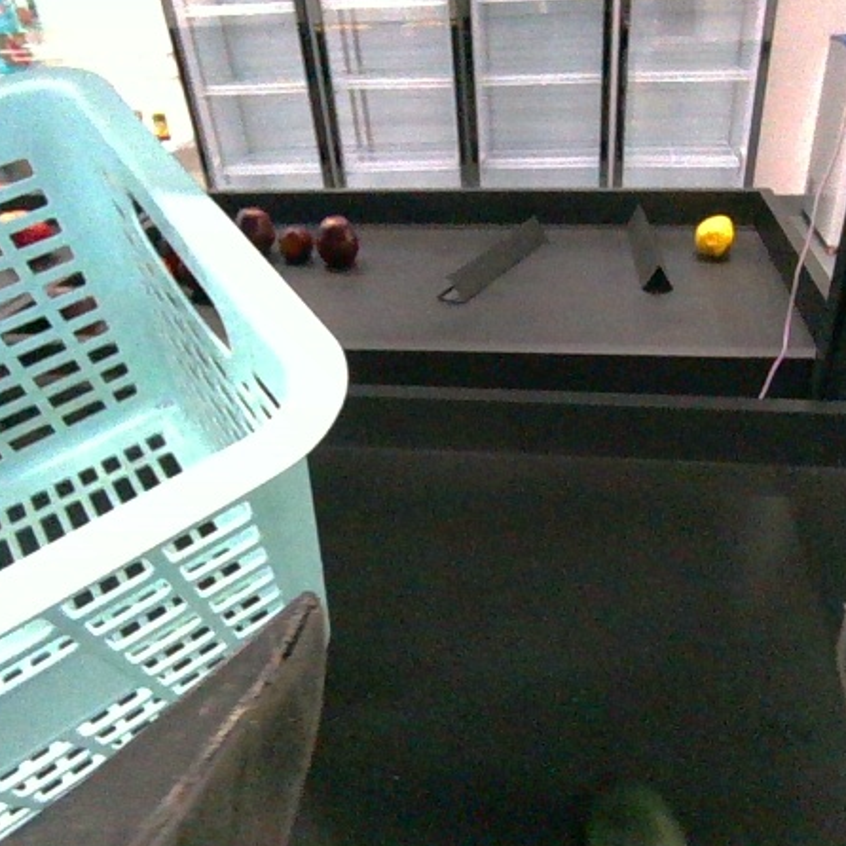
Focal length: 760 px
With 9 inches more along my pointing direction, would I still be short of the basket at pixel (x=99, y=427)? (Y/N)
Y
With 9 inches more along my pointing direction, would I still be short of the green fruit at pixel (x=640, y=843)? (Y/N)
N
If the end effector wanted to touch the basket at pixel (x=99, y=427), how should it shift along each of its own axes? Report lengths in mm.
249 to the left; 132 down; 304 forward
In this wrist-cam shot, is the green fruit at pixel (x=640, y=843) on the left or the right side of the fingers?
right
